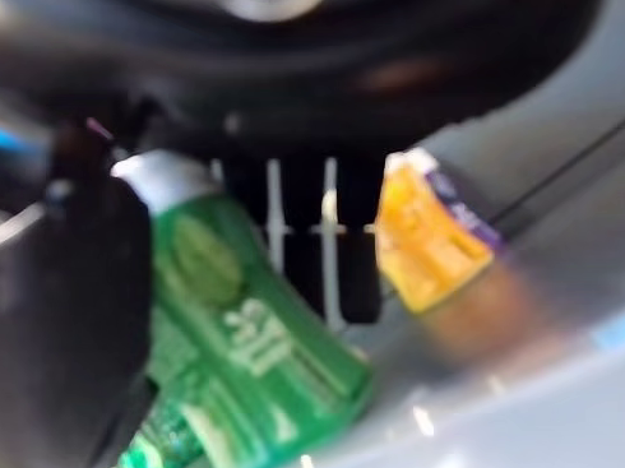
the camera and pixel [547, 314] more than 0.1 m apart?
no
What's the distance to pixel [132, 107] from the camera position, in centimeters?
That's 6.0 cm.
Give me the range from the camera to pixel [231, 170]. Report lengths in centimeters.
Somewhere near 9.2 cm.
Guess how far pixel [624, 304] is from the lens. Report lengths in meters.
It's about 0.058 m away.
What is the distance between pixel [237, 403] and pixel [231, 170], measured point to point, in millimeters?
About 52 mm apart.
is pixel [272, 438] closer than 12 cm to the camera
yes
